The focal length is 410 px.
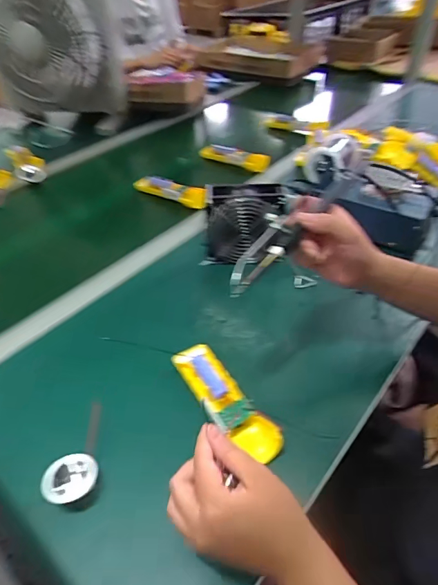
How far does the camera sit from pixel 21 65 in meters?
1.00

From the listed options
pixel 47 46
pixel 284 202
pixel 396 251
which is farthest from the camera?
pixel 47 46

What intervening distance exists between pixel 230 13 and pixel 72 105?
77.3 centimetres

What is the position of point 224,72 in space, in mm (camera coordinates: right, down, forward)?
(19, -726, 1346)

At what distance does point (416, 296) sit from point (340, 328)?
0.11 meters

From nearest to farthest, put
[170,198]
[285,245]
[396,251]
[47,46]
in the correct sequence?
[285,245]
[396,251]
[170,198]
[47,46]

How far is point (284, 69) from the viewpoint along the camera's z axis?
1.20 metres

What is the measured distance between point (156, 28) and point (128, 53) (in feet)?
0.59

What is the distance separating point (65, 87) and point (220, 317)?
2.774 feet

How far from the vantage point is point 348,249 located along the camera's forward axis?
41.9 cm

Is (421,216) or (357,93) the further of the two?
(357,93)

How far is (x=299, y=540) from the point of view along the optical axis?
30.5cm

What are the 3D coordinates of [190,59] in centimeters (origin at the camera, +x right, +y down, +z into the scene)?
(-9.9, -80.4, 140.6)

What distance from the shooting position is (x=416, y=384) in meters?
0.93

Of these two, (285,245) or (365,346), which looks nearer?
(285,245)

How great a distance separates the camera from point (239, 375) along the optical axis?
0.50m

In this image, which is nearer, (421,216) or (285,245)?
(285,245)

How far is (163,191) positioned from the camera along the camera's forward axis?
0.80m

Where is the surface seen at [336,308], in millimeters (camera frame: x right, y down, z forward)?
(164, 23, 568)

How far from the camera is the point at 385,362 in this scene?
511 millimetres

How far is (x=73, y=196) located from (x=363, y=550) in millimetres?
1004

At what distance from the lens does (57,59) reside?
3.285ft

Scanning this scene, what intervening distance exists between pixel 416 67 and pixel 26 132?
45.02 inches
